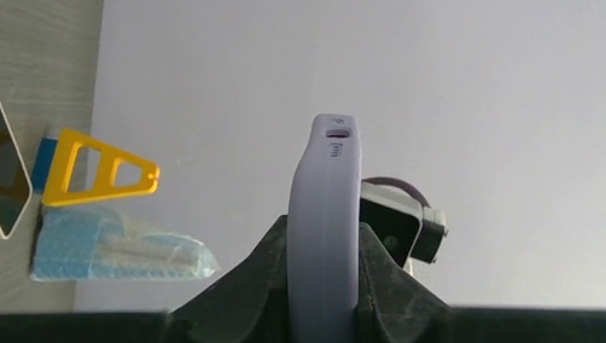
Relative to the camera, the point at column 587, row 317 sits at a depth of 3 centimeters.
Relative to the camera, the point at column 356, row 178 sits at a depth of 11 centimeters.
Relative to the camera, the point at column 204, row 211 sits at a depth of 87 centimeters.
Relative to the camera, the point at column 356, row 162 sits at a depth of 11 centimeters.
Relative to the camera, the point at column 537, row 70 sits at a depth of 86 centimeters.
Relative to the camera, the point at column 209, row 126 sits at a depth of 85 centimeters.
